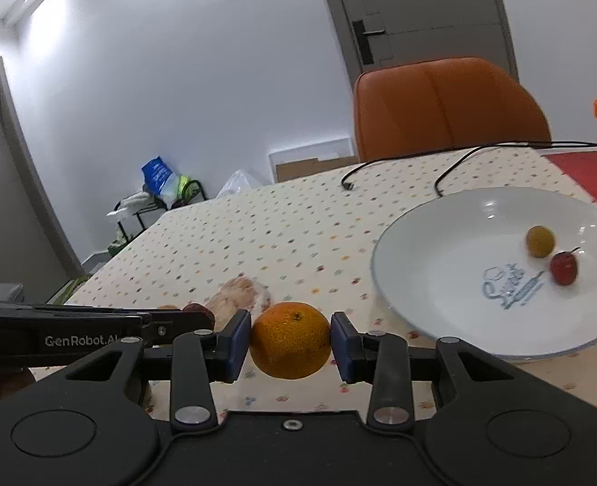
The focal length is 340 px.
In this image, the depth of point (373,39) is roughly 1.39m.
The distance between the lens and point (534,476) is 0.03m.
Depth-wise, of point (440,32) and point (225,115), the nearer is point (440,32).
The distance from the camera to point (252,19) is 1.45m.
